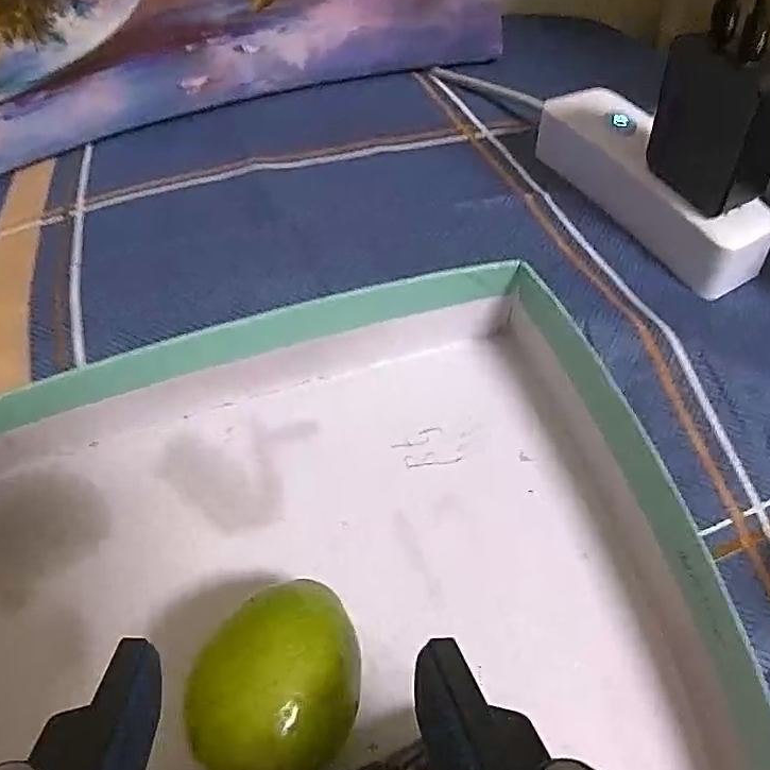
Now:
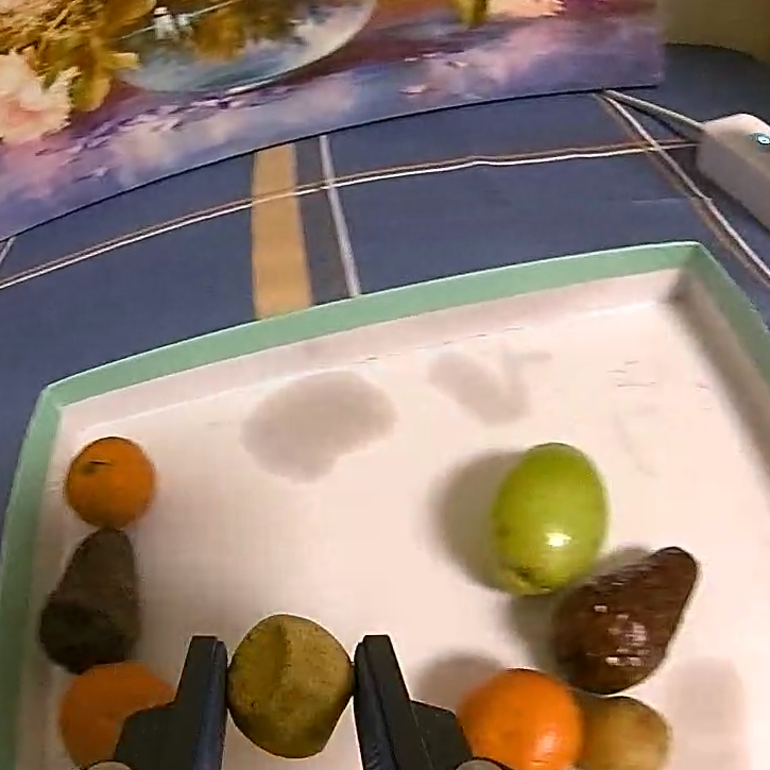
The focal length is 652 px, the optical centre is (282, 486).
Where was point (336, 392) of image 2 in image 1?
[43, 495]
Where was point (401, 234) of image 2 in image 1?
[147, 272]
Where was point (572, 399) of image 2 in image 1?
[342, 491]
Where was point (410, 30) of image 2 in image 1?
[189, 12]
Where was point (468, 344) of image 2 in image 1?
[211, 419]
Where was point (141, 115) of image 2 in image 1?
out of view
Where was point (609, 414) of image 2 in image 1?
[391, 510]
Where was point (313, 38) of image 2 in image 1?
[75, 33]
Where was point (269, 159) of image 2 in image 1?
[25, 180]
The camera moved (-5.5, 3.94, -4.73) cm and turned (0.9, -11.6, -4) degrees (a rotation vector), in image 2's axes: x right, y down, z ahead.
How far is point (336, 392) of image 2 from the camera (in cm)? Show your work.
Match in image 1: (43, 495)
Lens distortion: too large to triangulate
Depth by eye ≈ 25.7 cm
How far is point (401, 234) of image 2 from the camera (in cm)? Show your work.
Match in image 1: (147, 272)
Lens distortion: too large to triangulate
Depth by eye ≈ 29.5 cm
